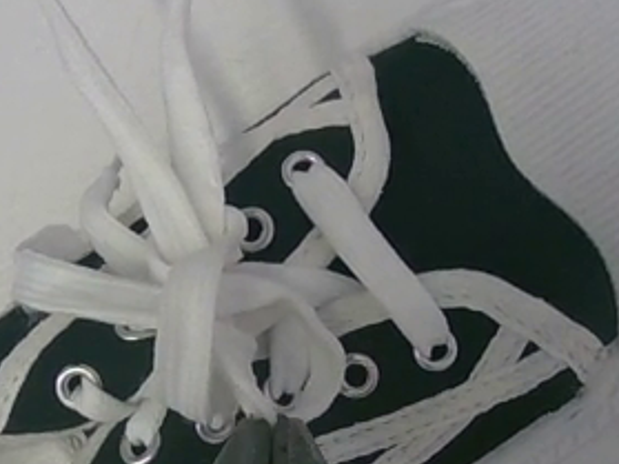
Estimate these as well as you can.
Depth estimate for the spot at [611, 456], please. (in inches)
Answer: 7.5 in
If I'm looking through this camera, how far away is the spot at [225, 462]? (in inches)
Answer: 4.6 in
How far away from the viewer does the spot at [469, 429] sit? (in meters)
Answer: 0.161 m
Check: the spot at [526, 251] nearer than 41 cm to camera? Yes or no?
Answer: yes
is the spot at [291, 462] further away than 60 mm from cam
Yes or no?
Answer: yes
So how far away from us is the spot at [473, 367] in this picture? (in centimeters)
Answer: 16.2 cm
